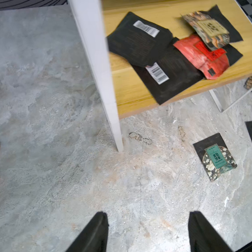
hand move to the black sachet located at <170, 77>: Right: 0.029 meters, up: 0.062 meters, forward: 0.147 meters
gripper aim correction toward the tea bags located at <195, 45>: Right: 0.069 meters, up: 0.099 meters
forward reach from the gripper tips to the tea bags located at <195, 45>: 0.184 meters
